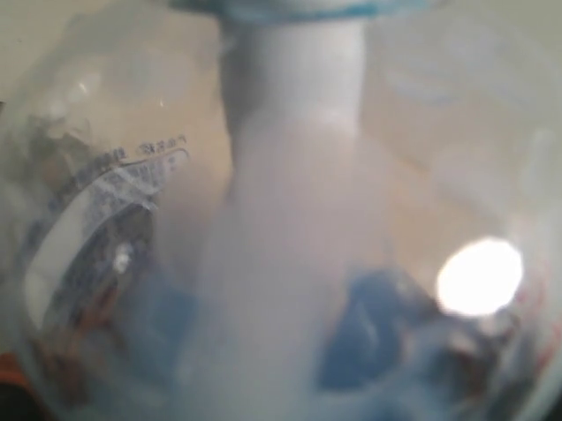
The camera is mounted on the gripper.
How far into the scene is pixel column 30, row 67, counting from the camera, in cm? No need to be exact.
33 cm, roughly.

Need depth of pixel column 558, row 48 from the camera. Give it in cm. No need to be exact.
Approximately 35 cm.

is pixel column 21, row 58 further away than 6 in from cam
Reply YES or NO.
YES

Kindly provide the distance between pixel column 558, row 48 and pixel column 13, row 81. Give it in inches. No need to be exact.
Looks like 16 in.

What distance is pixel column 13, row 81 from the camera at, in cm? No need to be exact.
It's 31 cm away.

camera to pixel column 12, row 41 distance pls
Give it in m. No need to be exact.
The depth is 0.35 m.

